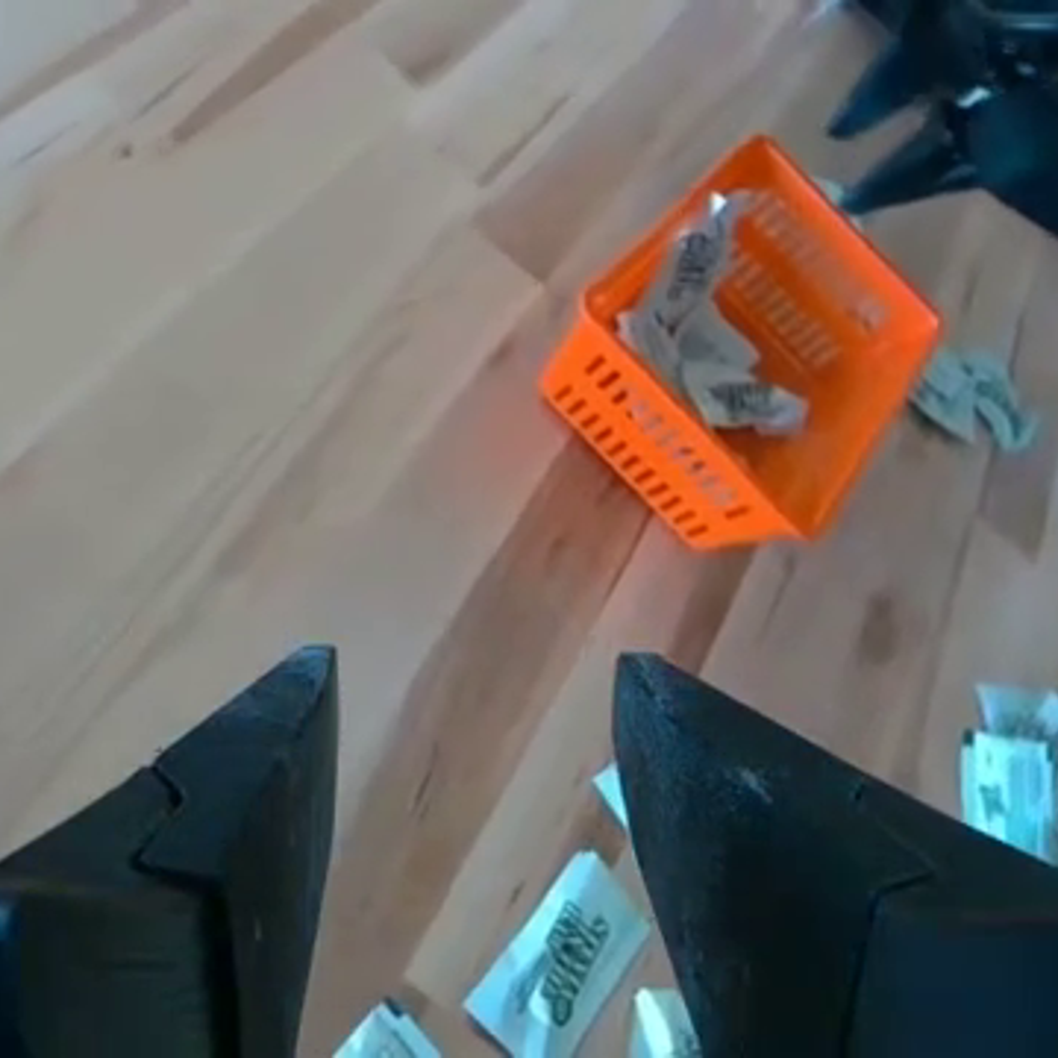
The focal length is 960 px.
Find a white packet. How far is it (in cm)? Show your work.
Location: (556, 971)
Opposite edges: (521, 930), (606, 994)
Apparent size = sqrt((606 - 521)^2 + (994 - 930)^2) = 106 px
Actual size ≈ 3.3 cm
Depth = focal length * actual size / apparent size = 960 * 3.3 / 106 = 29.9 cm
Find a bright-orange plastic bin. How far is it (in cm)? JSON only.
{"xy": [818, 298], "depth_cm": 40.8}
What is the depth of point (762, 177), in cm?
39.4
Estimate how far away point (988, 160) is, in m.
0.37
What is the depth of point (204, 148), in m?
0.35
